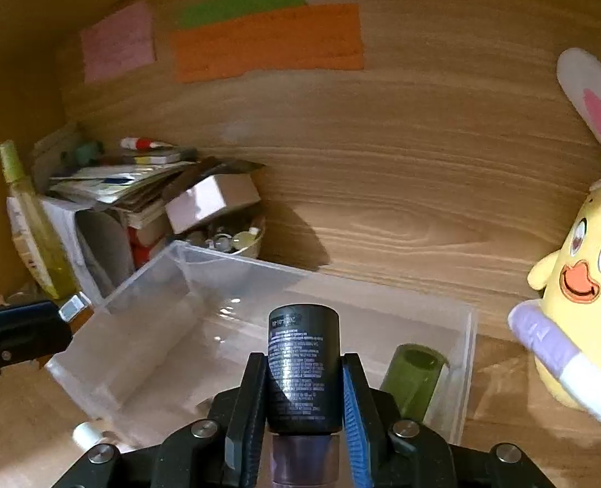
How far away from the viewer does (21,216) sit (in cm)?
28.2

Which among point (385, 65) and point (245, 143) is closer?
point (385, 65)

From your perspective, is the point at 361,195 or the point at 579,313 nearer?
the point at 579,313

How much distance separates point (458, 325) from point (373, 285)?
0.219ft

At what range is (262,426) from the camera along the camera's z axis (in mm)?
86

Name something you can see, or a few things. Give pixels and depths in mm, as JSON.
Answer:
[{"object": "green bottle", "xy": [411, 375], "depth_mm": 197}]

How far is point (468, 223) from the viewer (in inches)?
11.85

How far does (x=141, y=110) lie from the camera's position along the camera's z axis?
1.255ft

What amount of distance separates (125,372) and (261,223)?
199 millimetres

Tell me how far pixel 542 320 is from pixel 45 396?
0.43 metres

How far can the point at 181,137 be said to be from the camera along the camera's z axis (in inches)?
15.03

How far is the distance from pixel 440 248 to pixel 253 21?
29.5 centimetres

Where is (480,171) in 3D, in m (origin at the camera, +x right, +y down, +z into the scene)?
(0.162, -0.070, 0.273)

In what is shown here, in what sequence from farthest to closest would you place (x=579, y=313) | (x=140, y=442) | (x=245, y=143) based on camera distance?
1. (x=245, y=143)
2. (x=140, y=442)
3. (x=579, y=313)

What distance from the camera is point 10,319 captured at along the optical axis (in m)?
0.13

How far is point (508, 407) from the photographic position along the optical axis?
20.6cm

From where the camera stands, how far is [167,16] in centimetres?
30.3

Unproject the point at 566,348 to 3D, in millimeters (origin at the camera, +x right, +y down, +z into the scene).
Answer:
(166, 59, 156)
